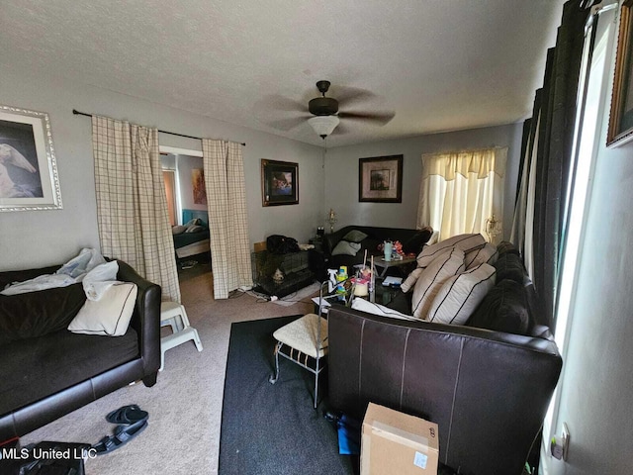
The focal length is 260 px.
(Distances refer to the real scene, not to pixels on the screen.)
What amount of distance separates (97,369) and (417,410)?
196cm

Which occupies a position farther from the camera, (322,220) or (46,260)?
(322,220)

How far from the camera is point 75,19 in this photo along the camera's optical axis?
1486mm

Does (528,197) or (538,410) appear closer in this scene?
(538,410)

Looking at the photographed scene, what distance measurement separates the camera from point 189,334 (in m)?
2.33

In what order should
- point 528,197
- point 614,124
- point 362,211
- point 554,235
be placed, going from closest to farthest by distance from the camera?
point 614,124 < point 554,235 < point 528,197 < point 362,211

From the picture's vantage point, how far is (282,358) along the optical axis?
2.26 metres

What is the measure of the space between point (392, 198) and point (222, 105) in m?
3.21

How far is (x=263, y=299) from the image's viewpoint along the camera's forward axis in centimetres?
354

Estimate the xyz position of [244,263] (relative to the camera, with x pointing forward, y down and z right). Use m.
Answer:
(3.84, 0.39, -1.07)

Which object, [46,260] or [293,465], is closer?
[293,465]

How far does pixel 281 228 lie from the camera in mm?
4582

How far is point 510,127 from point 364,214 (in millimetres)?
2590

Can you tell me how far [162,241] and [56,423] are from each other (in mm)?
1714

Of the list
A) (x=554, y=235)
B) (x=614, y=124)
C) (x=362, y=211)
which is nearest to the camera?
(x=614, y=124)

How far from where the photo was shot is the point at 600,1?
1025 mm

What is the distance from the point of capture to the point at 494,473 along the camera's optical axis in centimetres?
117

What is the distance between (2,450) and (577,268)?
107 inches

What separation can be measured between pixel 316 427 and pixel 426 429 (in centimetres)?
78

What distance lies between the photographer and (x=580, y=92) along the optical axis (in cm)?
126

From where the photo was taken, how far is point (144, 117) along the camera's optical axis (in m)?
2.77

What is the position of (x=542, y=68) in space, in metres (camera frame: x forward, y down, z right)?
(2.04, -1.33, 1.79)

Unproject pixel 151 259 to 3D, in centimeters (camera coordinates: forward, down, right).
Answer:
(283, 24, -181)
